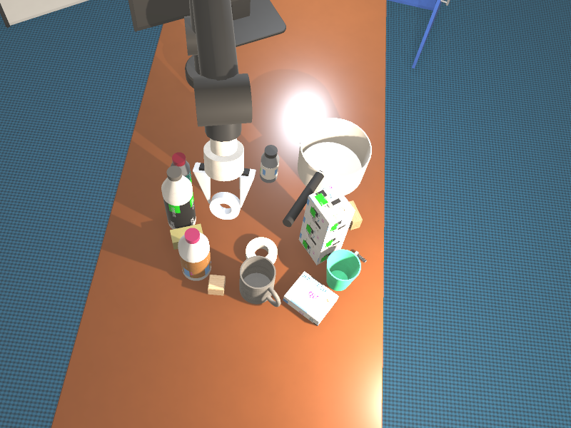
**Does the gap between the lens and the cube at <216, 284> exceed 2.5 metres? (Y/N)**
N

**Quick one: depth of the bottle at <195, 255>?**
It's roughly 1.17 metres from the lens.

**What's the depth to pixel <290, 127>?**
1.50 metres from the camera.

**Any idea how far the bottle at <195, 255> is from pixel <173, 11>?**
0.72 metres or so.

**Find the real distance, not the image one, between the mug at <258, 277> and the cube at <216, 284>.**
I'd say 0.10 metres.

**The mug at <258, 277> is how far from the camera?**
The camera is 1.29 metres from the mug at <258, 277>.

**Please tell me the depth of pixel <25, 342> as seen from the camera.**
Its depth is about 2.01 metres.

